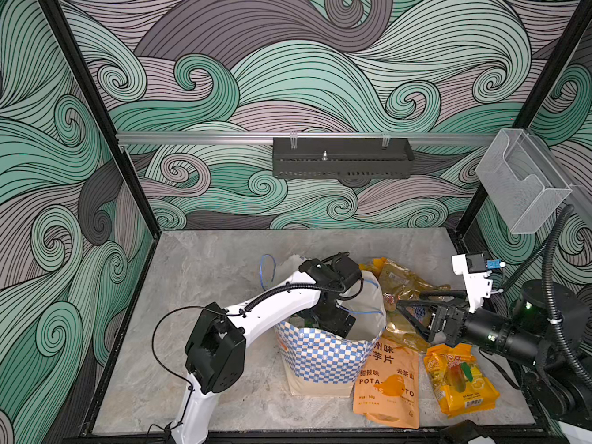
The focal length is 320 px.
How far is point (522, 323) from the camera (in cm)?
42.8
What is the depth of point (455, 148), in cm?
103.4
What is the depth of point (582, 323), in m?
0.393
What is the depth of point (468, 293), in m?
0.493
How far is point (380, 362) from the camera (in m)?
0.882
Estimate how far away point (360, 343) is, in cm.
66.9
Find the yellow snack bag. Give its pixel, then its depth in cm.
(454, 371), 84.8 cm
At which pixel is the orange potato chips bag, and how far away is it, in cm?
(390, 367), 86.6 cm
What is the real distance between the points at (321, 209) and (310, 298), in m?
0.681
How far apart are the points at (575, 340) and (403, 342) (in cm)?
51.9
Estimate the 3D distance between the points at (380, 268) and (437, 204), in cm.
40.5
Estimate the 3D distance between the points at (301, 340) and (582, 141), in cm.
81.9
